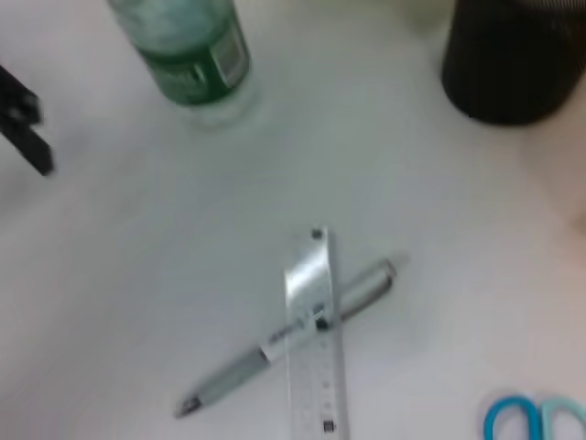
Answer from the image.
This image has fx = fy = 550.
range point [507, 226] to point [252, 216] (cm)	14.5
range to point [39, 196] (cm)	35.2
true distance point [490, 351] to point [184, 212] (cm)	18.9
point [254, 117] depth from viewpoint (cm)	35.7
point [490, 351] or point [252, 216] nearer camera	point [490, 351]
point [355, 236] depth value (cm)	31.7
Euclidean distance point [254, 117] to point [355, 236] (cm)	10.5
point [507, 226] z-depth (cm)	30.9
